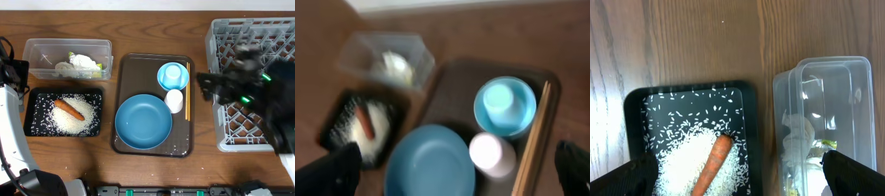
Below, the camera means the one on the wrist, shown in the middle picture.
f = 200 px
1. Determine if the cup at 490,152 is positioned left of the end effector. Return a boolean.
false
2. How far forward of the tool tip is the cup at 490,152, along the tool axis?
The forward distance from the fingertips along the approach axis to the cup at 490,152 is 17.2 centimeters.
